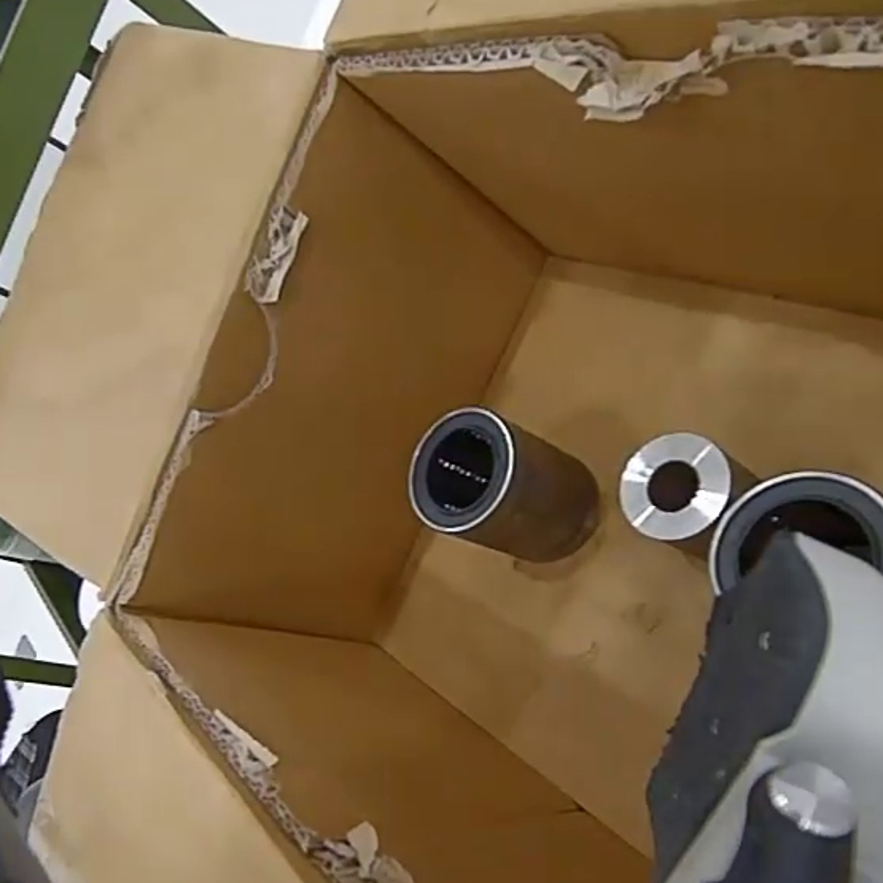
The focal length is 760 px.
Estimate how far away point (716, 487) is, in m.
0.249
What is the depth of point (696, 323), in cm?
31.3
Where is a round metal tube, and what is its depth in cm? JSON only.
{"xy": [516, 501], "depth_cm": 28.4}
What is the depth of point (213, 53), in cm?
29.7
